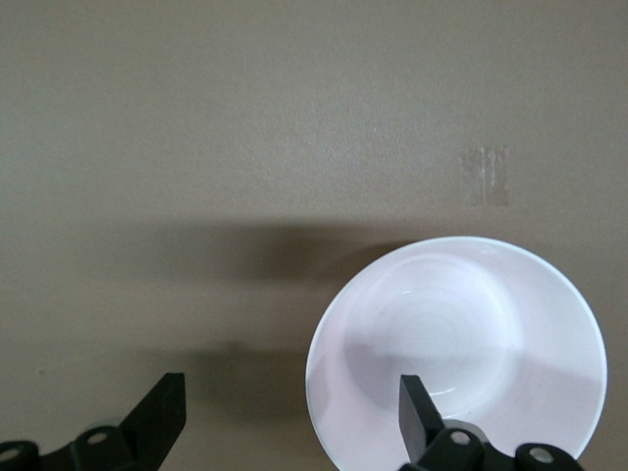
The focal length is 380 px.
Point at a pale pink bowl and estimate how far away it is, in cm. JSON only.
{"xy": [461, 343], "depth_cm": 19.5}
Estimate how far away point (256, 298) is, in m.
0.20
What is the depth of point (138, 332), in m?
0.20
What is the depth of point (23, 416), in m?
0.21
